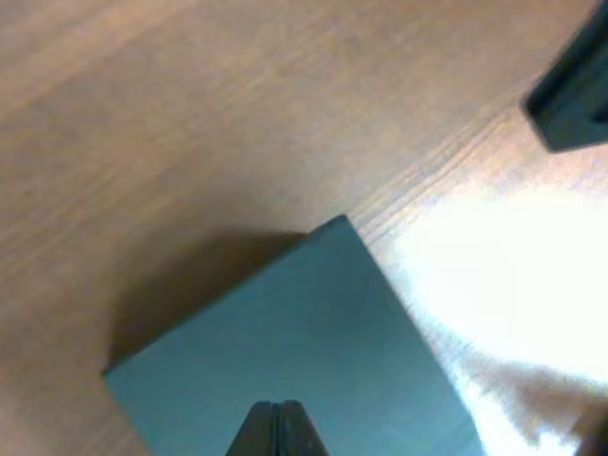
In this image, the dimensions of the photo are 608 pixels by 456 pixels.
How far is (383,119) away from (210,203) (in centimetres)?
19.0

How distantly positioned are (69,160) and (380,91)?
29.1cm

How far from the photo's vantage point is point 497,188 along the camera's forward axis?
1.735ft

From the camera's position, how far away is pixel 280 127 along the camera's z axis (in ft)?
1.510

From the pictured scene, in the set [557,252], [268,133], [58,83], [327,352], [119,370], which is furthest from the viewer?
[557,252]

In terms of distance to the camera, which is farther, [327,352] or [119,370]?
[327,352]

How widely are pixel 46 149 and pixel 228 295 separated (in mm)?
194

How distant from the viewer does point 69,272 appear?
381mm

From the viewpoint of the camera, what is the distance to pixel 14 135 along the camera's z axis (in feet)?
1.263

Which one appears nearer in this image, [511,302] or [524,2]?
[511,302]

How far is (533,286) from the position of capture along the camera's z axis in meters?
0.523

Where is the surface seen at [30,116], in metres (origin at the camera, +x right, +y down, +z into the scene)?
(-0.215, -0.088, 0.391)

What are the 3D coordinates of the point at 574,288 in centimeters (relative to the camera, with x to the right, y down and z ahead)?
(28.4, 6.4, 54.1)

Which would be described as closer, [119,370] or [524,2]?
[119,370]

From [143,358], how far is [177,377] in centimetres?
2.5

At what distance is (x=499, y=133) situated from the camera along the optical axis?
54.1cm

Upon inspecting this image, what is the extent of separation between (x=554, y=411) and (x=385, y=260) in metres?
0.235

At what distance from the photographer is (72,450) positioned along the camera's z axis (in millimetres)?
360

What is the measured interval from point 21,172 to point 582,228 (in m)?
0.549

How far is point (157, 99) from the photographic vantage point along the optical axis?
0.427 metres

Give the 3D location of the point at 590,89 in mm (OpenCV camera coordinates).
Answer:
(86, -42, 158)

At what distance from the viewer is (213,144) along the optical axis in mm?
437

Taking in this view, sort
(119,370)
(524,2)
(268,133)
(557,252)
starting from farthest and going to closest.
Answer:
(524,2) → (557,252) → (268,133) → (119,370)
